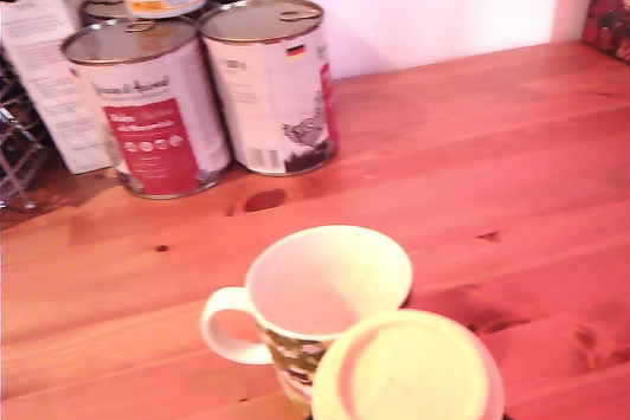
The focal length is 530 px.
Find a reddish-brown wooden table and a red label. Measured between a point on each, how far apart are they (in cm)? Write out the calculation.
Reddish-brown wooden table: at (616, 236), depth: about 39.9 cm
Red label: at (148, 110), depth: about 41.1 cm
Gap in the image plane: about 36.6 cm
Depth gap = 41.1 - 39.9 = 1.2 cm
Straight-line distance = sqrt(gap in the image plane^2 + depth gap^2) = sqrt(36.6^2 + 1.2^2) = 36.6 cm
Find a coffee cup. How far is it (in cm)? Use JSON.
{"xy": [357, 241], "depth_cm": 26.5}
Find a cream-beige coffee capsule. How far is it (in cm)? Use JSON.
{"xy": [409, 395], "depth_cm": 9.4}
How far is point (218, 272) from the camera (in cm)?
39.1
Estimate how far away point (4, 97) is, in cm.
45.1
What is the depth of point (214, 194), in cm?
46.9
